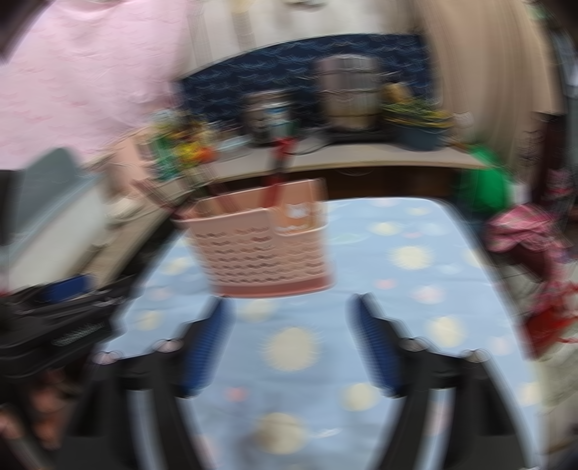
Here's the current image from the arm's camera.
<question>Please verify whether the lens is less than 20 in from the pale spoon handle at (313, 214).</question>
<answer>Yep.</answer>
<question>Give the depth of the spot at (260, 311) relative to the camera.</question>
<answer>12.2 in.</answer>
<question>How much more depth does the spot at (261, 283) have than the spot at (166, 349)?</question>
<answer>10.0 in.</answer>
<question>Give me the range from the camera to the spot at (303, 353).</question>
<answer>9.7 in.</answer>
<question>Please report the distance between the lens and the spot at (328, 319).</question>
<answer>11.0 in.</answer>
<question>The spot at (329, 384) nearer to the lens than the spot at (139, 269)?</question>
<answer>Yep.</answer>
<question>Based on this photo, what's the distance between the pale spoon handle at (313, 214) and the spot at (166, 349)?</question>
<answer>10.4 in.</answer>
